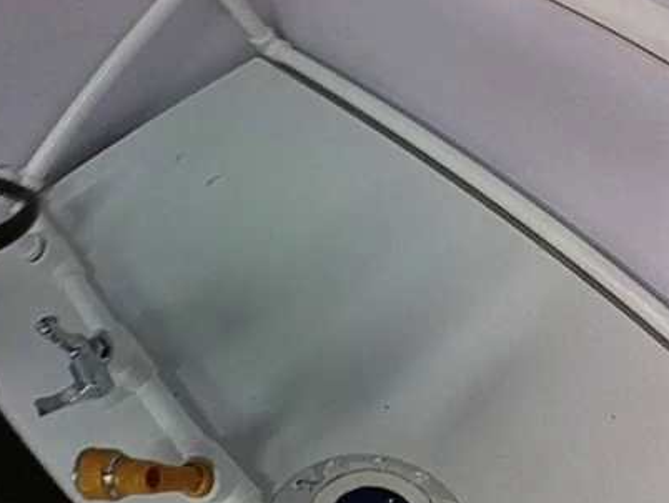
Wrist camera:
(1) How far from the camera would you say the spot at [441, 125] is?
A) 128.5 cm
B) 66.8 cm
Solution: B
(2) I'm wondering how far the spot at [623, 210] is from the spot at [335, 24].
A) 41.7 cm
B) 75.8 cm
Solution: A
(3) From the camera's viewpoint, is the spot at [335, 24] closer in than the spot at [258, 333]?
A) No
B) Yes
Solution: A
(4) Measured from the camera, is the spot at [623, 210] farther than the spot at [584, 45]?
A) No
B) Yes
Solution: B
(5) Less than 30 cm between the lens and the spot at [17, 280]?
A) Yes
B) No
Solution: B
